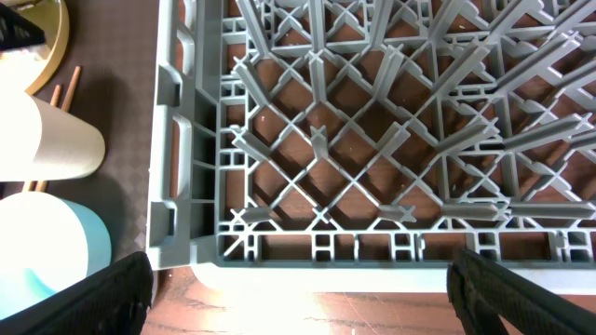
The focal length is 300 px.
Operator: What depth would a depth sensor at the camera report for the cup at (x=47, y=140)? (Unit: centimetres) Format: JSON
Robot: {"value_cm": 23.5}
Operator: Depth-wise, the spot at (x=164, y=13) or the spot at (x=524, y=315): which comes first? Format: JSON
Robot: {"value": "spot at (x=524, y=315)"}
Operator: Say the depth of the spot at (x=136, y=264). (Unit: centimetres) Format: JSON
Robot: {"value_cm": 8.6}
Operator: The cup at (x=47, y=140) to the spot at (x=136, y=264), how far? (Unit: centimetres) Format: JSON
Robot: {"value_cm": 21.7}
